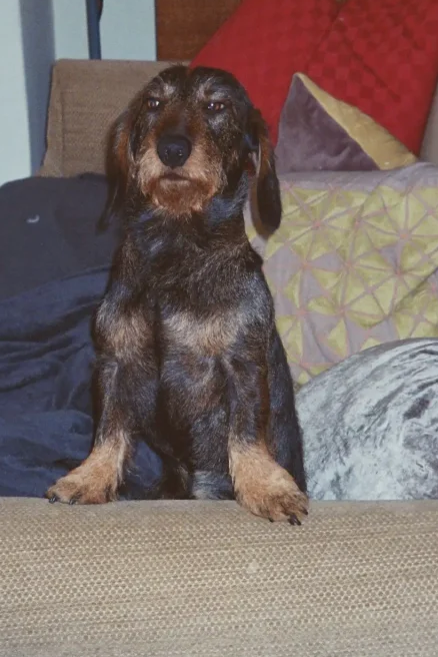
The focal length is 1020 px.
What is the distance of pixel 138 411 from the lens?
178 cm

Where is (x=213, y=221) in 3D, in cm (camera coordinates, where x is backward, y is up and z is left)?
(-174, 18, 1)

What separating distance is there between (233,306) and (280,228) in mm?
618

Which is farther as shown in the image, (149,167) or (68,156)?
(68,156)

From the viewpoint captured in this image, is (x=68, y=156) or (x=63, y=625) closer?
(x=63, y=625)

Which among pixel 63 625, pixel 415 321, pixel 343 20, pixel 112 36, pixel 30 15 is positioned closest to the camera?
pixel 63 625

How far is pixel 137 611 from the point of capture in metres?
1.28

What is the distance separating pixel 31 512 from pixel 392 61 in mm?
1597

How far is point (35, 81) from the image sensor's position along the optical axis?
3363 mm

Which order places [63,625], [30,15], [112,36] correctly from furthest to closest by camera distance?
[112,36] > [30,15] > [63,625]

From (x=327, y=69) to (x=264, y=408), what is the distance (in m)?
1.22

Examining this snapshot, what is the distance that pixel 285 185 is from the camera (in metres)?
2.32

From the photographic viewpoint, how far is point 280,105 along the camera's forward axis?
8.67 ft

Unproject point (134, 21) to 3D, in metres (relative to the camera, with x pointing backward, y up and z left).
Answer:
(-4.16, 1.27, 0.35)

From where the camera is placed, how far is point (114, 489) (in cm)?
170

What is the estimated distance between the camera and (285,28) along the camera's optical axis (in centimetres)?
269

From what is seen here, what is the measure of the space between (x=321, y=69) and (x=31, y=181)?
92 centimetres

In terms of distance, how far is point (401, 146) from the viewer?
2369 millimetres

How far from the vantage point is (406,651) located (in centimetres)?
129

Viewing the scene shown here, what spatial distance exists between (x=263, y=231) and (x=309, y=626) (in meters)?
1.08

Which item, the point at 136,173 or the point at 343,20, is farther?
the point at 343,20

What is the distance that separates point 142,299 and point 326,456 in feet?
1.33

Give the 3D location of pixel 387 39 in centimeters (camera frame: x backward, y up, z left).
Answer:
(-253, 72, -42)
